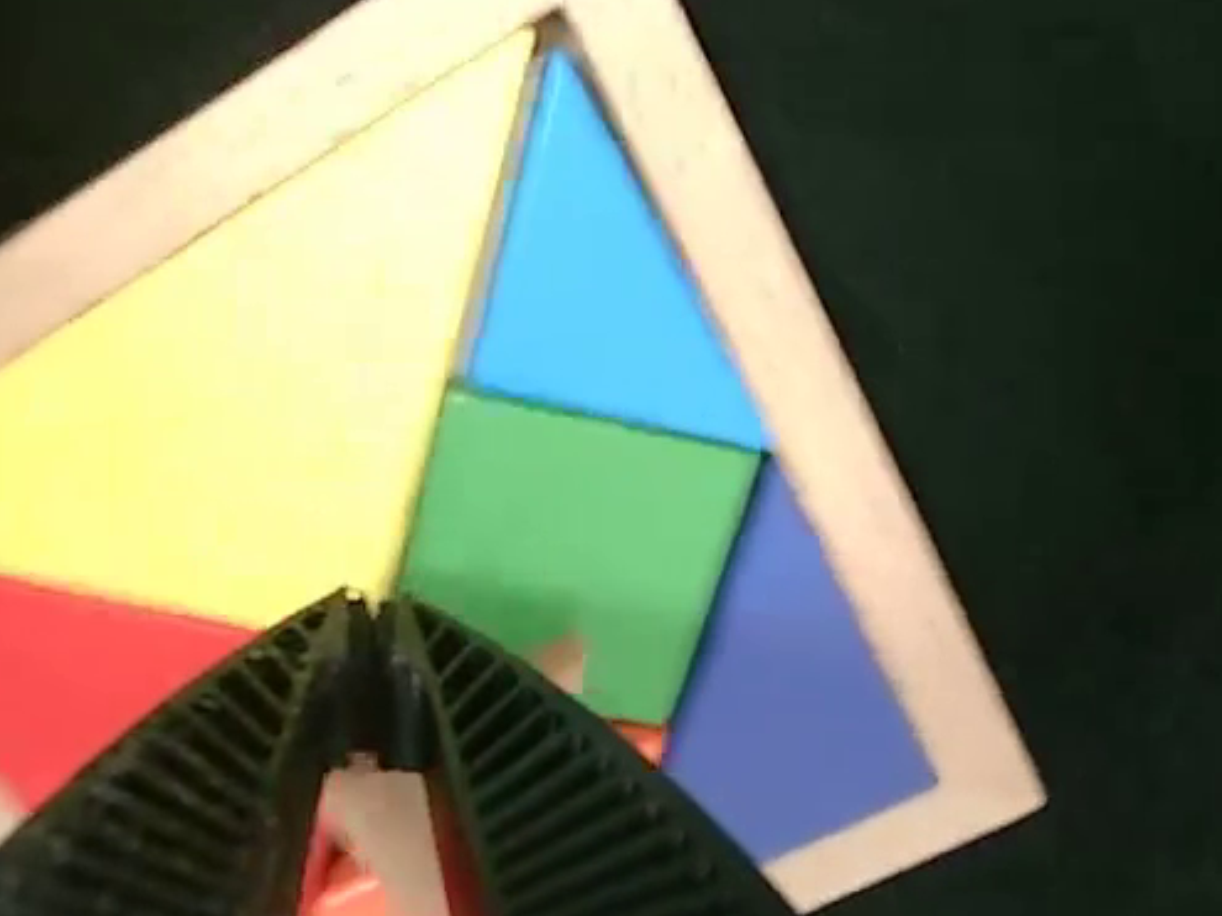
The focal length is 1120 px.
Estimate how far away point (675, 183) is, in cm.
11.7
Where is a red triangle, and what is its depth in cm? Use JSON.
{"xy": [45, 675], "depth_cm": 13.6}
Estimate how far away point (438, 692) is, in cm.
11.1
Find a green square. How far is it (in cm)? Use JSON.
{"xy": [559, 522], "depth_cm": 12.6}
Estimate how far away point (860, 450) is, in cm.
12.6
